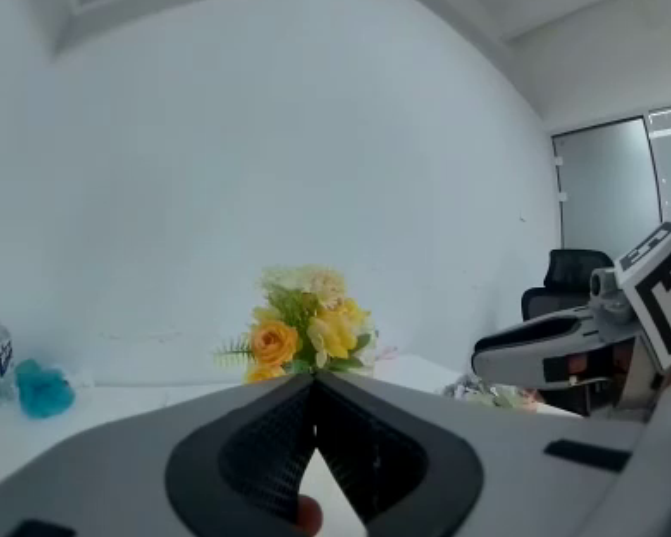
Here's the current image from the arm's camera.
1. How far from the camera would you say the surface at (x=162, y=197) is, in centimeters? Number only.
51.9
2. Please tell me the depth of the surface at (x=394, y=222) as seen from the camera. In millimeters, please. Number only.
900
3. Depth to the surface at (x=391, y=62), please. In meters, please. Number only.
0.874
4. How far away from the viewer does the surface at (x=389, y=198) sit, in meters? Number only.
0.883
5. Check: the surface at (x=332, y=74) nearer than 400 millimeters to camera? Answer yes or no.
No.
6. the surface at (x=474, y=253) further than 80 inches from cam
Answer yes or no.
No.
